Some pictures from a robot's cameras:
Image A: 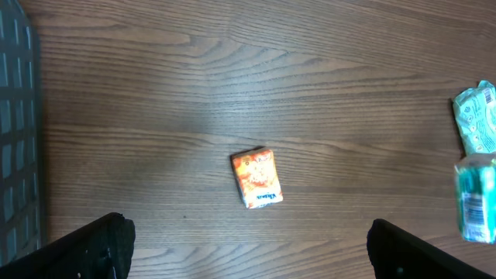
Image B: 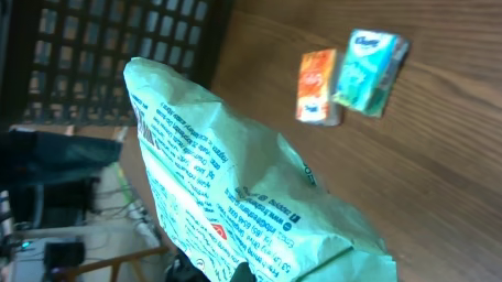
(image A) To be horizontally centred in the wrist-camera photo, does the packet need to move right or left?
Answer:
left
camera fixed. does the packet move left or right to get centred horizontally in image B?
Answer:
left
